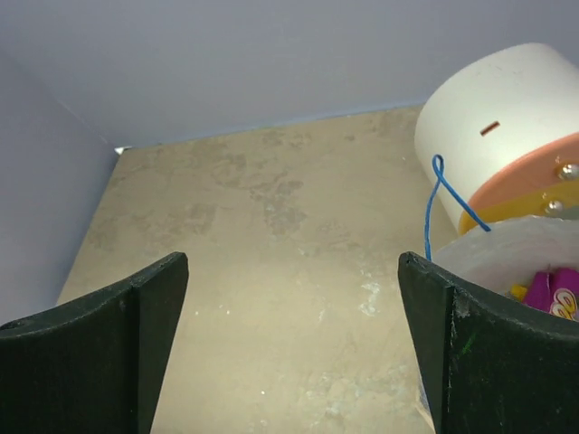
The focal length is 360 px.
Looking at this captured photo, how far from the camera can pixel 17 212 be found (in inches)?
32.32

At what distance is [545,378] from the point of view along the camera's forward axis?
62mm

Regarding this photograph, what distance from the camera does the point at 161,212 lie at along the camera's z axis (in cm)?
88.2

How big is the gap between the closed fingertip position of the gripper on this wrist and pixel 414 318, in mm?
53

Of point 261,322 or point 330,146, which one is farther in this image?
point 330,146

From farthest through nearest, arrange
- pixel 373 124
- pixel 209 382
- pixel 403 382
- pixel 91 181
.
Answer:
pixel 91 181 > pixel 373 124 > pixel 209 382 > pixel 403 382

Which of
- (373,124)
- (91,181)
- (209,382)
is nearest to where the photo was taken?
(209,382)

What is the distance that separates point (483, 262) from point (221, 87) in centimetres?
68.0

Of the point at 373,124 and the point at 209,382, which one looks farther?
the point at 373,124

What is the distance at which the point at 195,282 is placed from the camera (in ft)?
2.460

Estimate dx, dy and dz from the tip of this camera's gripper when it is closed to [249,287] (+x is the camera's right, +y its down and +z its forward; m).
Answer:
(-0.090, 0.113, 0.552)

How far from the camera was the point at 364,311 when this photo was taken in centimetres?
60.6

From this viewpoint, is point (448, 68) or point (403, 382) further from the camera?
point (448, 68)

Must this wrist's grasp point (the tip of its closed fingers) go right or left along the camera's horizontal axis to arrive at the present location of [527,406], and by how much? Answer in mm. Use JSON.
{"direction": "right", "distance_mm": 47}

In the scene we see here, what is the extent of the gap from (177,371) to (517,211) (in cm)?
62.9

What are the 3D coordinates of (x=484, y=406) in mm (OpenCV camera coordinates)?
(44, 43, 83)

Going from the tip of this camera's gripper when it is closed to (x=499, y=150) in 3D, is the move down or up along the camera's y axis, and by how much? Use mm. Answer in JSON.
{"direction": "up", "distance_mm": 97}

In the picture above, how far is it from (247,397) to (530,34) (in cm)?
81.6

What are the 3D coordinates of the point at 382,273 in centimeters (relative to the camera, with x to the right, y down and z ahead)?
(15.3, 9.1, 62.7)

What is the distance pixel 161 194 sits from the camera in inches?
35.96

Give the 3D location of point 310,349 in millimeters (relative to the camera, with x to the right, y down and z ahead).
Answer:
(26, 218, 606)

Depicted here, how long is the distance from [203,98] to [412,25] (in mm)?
495

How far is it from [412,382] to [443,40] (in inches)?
23.96

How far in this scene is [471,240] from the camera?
382 mm

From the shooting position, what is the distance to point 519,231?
0.368 m

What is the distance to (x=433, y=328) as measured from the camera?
0.367 feet

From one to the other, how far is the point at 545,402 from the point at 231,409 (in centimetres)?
63.0
